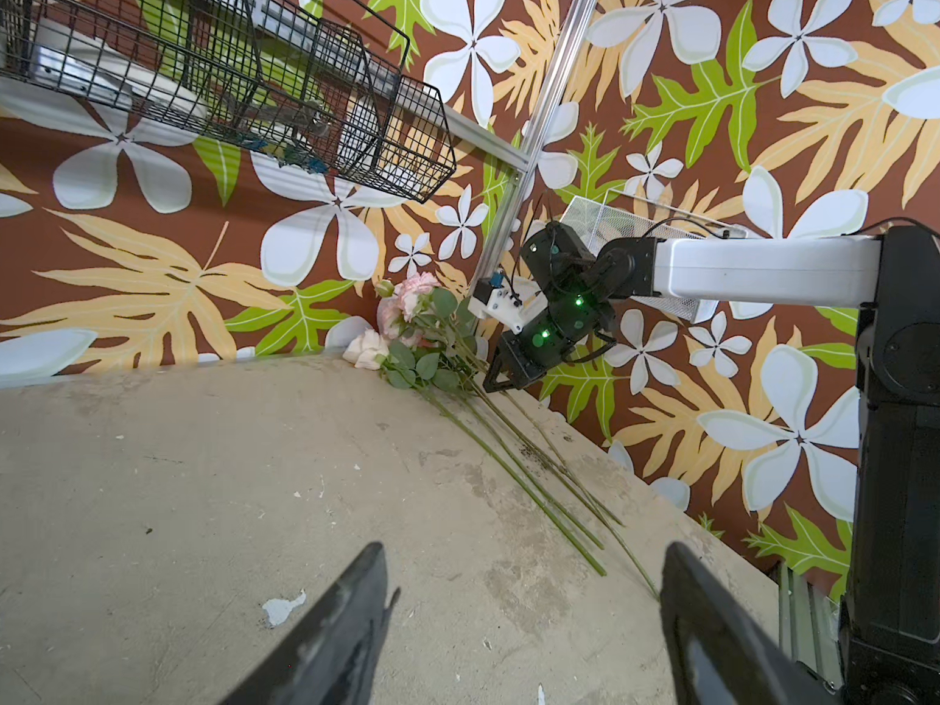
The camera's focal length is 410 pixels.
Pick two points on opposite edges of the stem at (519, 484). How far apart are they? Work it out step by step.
Physical span ≈ 36.3 cm
Edges: (425, 389), (606, 572)
Apparent span = sqrt((606 - 425)^2 + (572 - 389)^2) = 257 px
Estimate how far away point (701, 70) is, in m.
0.679
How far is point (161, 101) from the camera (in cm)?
29.3
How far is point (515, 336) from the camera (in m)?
0.517
